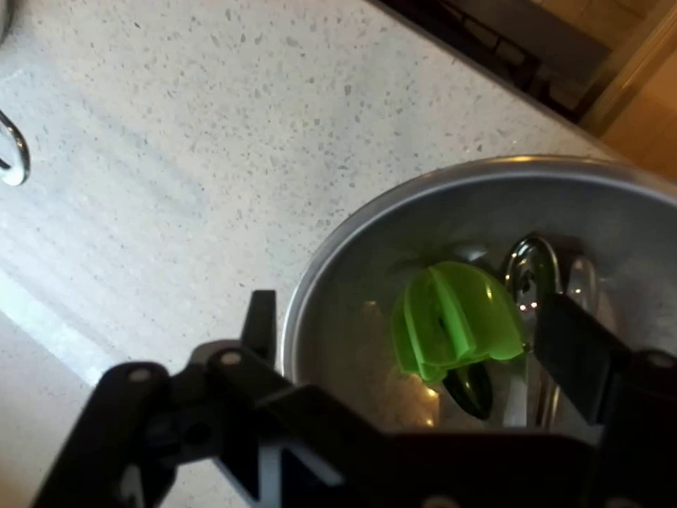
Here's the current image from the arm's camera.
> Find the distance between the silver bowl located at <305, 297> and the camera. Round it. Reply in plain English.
The camera is separated from the silver bowl located at <305, 297> by 22 cm.
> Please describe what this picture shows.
A black gripper reaches over a metal bowl holding a bright green object and some shiny metal utensils, on a pale speckled countertop.
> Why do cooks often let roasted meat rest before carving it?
Resting helps the meat hold on to its juices when it is cut.
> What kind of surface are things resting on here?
A pale speckled countertop
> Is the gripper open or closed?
The gripper is open, with its two fingers spread apart.
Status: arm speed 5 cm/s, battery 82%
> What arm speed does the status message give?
5 cm/s
